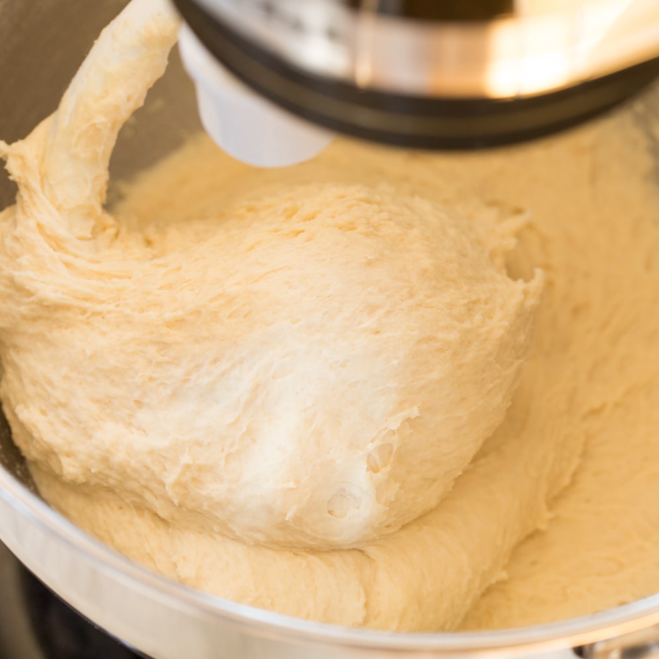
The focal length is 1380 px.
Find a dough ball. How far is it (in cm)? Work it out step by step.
Location: (263, 358)
Edges: (2, 366), (524, 350)
Apparent size = sqrt((524 - 2)^2 + (366 - 350)^2) = 522 px
Actual size: about 12.5 cm
Depth = focal length * actual size / apparent size = 1380 * 12.5 / 522 = 33.0 cm
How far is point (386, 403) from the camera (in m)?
0.33
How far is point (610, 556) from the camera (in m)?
0.36
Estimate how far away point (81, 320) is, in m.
0.33
